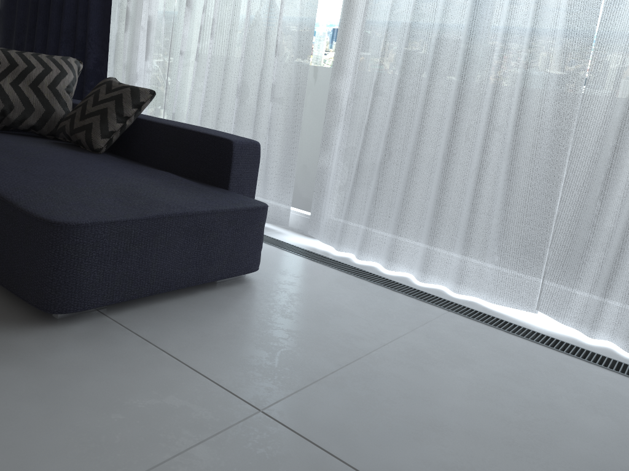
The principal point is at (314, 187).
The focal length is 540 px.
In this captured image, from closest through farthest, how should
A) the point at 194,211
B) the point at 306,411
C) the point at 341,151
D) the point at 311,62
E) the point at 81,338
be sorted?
the point at 306,411 < the point at 81,338 < the point at 194,211 < the point at 341,151 < the point at 311,62

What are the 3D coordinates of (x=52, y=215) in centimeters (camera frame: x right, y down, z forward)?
(-70, 8, 145)

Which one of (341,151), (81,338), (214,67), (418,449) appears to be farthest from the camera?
(214,67)

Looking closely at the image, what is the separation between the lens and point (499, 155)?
2.16 metres

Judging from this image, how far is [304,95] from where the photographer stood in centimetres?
276

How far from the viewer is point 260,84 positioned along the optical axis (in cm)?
292

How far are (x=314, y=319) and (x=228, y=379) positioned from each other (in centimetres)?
50

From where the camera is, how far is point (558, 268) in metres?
2.02

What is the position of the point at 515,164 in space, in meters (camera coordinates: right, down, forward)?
(0.77, -0.09, 2.06)

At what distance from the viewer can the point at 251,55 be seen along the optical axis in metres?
2.96

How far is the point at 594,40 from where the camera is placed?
2116 millimetres

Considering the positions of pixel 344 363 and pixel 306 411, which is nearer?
pixel 306 411

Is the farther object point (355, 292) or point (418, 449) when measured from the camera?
point (355, 292)

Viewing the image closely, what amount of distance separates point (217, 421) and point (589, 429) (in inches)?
36.2

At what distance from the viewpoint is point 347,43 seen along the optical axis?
255 cm

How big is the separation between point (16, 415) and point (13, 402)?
5cm

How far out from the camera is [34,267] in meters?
1.45

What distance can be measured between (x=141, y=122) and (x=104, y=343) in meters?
1.35

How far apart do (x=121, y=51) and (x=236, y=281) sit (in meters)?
2.37

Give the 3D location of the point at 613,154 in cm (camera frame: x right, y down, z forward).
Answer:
(102, -11, 185)

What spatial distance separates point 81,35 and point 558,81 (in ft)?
10.6

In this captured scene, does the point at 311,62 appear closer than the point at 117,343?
No

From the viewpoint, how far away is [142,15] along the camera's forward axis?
11.5 ft
